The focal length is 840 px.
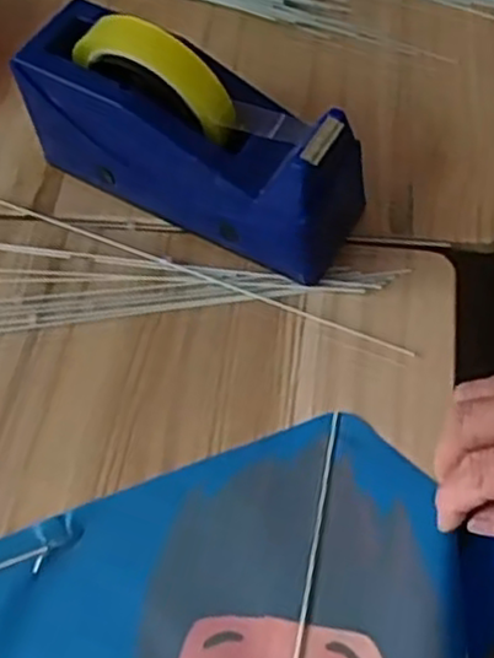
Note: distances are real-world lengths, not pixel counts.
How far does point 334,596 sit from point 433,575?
5.0 cm

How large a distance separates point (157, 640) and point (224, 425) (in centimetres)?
10.8

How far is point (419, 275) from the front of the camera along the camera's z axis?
494 millimetres

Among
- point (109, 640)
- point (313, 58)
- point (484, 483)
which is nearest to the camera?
point (484, 483)

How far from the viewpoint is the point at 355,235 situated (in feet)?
1.701

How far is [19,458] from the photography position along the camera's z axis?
0.470 m

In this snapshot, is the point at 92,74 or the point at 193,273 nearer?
the point at 92,74

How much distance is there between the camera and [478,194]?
0.503m

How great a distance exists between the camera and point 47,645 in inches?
16.68

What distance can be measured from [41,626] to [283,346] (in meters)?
0.184

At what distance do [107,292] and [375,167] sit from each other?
189 millimetres

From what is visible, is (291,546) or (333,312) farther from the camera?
(333,312)

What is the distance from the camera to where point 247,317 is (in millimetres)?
494

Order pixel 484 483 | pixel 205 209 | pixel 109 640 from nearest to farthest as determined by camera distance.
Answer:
pixel 484 483
pixel 109 640
pixel 205 209

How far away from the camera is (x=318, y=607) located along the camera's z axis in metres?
0.417

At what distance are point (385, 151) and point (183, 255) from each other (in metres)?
0.151

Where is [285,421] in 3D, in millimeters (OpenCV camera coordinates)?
(22, 49, 463)

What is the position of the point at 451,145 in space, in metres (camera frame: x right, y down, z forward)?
(0.133, -0.120, 0.529)

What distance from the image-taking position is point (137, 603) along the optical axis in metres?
0.429

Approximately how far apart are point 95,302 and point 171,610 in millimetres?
181

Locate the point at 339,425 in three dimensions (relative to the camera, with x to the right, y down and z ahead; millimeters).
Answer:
(50, 51, 458)

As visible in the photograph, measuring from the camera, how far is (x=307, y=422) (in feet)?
1.509
